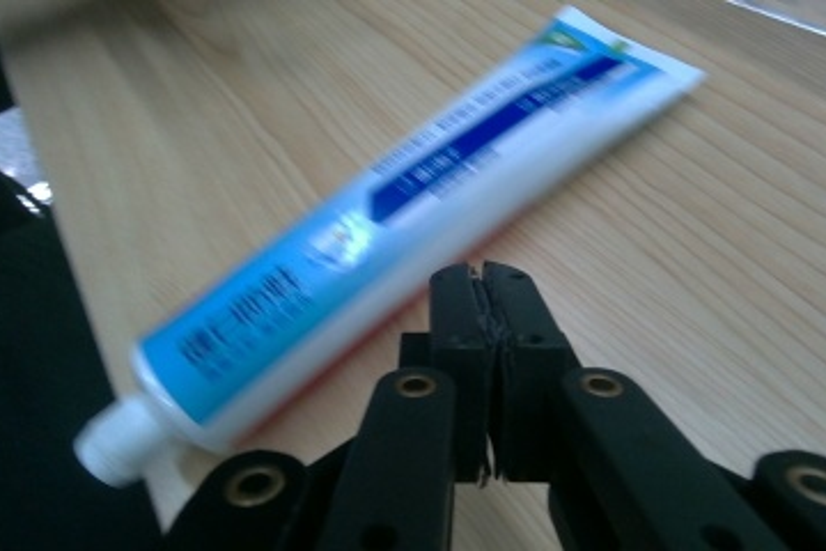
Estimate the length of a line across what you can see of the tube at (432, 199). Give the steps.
Real size ≈ 22.2 cm
Endpoints: (87, 468), (634, 43)
Size in the image = √((634 − 87)² + (468 − 43)²) = 693 px
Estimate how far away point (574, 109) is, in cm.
15.3
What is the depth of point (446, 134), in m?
0.15
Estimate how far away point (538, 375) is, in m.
0.08
